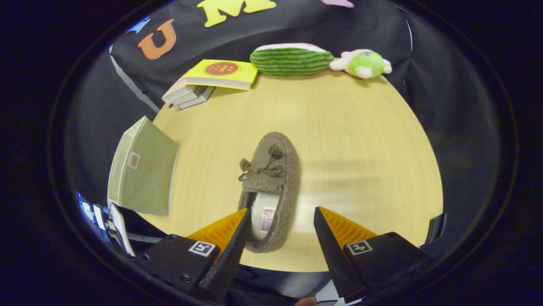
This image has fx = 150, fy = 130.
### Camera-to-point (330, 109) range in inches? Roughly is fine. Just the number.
14

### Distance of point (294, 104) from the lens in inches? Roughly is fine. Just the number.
15

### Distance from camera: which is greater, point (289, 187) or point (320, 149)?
point (320, 149)

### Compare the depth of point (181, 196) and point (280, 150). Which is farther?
point (181, 196)

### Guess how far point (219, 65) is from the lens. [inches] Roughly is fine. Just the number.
19

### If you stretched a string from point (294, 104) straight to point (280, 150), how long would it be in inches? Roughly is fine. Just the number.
8

